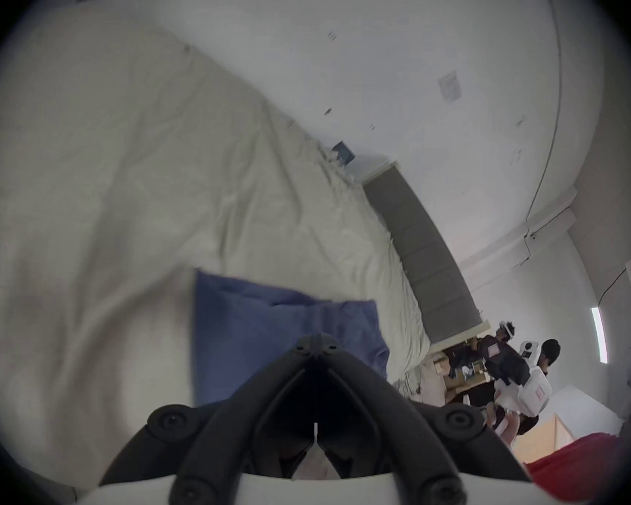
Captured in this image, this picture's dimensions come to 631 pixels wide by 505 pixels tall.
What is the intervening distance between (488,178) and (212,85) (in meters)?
2.632

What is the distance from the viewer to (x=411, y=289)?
966mm

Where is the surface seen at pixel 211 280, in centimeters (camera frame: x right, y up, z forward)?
(-11.4, -3.1, 21.1)

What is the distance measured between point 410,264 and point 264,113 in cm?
97.9

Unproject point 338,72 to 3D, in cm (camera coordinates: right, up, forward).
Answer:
(11.7, 91.4, 80.3)

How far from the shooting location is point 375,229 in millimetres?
1018

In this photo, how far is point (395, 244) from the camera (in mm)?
1127

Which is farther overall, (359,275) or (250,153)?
(359,275)

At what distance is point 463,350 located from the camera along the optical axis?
2.124 m

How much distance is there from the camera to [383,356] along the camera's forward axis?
0.388m

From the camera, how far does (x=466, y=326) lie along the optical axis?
773mm

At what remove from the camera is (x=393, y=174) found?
1.296 meters

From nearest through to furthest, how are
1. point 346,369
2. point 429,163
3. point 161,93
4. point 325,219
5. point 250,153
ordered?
point 346,369, point 161,93, point 250,153, point 325,219, point 429,163

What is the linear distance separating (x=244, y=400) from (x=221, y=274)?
19.8 cm

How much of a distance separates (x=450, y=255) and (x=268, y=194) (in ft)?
3.128

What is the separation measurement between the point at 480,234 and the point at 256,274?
4027mm

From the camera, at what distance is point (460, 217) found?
232.1cm

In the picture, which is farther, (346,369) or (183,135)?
(183,135)

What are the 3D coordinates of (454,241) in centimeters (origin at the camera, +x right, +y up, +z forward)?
(225.3, 17.4, 290.8)

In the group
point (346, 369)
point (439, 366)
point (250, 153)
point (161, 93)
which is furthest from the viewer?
point (439, 366)

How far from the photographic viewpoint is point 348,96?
36.61 inches

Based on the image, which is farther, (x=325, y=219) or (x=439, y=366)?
(x=439, y=366)

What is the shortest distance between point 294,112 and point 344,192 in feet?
1.775
